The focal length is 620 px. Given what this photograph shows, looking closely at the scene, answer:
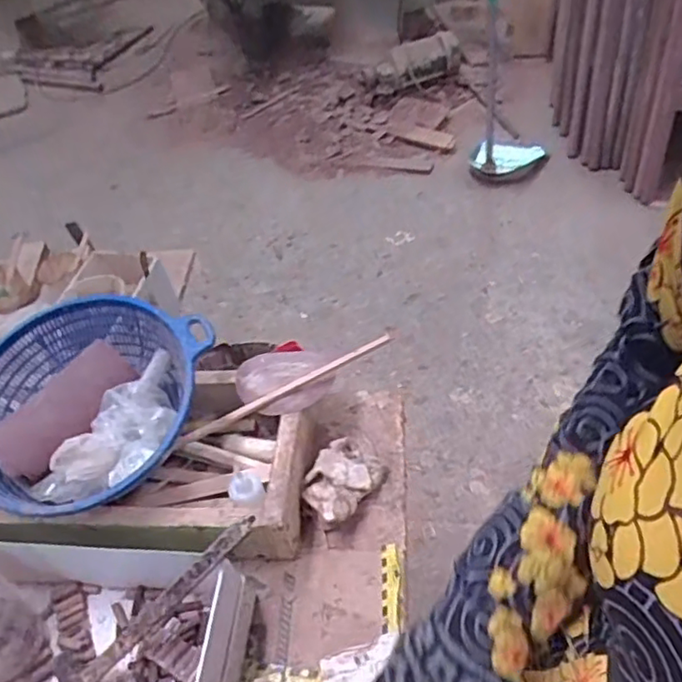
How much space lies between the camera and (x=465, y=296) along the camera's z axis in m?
2.016

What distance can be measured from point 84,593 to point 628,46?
83.70 inches

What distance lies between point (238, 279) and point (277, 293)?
0.163 m

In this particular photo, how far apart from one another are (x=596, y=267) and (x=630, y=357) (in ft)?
5.448

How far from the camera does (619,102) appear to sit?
2.089m

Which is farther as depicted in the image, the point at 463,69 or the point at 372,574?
the point at 463,69

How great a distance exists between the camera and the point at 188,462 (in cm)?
72.3

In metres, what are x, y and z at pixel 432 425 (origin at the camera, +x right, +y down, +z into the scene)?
(0.248, 0.230, 1.678)

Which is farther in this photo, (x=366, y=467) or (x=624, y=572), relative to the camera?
(x=366, y=467)

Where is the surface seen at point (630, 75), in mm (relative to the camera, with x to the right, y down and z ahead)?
(934, -856, 1990)

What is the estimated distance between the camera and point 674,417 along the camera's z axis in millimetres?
272

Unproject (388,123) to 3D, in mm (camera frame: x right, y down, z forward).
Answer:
(201, -928, 2637)

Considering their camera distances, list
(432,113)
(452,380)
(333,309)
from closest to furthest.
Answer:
(452,380) → (333,309) → (432,113)

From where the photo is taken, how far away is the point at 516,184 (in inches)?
90.00

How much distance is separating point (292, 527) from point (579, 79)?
216.1cm

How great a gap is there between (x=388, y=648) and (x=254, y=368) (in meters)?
0.334

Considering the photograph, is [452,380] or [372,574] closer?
[372,574]

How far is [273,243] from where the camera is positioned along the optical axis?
7.589 feet

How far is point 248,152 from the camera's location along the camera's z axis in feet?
9.091

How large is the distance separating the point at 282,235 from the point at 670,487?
7.089 ft

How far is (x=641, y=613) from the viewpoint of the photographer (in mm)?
267

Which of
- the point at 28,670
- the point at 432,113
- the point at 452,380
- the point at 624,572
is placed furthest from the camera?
the point at 432,113

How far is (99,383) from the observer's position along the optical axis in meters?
0.660
